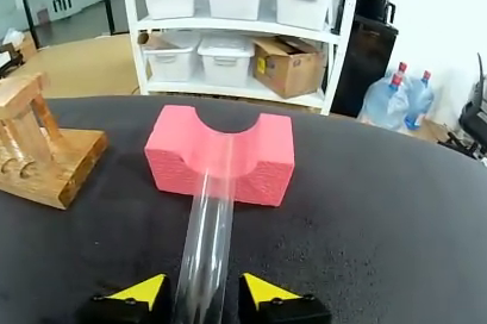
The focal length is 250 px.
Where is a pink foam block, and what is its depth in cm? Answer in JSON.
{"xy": [185, 149], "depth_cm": 13.9}
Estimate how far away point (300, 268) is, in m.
0.127
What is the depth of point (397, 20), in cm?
111.5
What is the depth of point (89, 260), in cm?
12.9
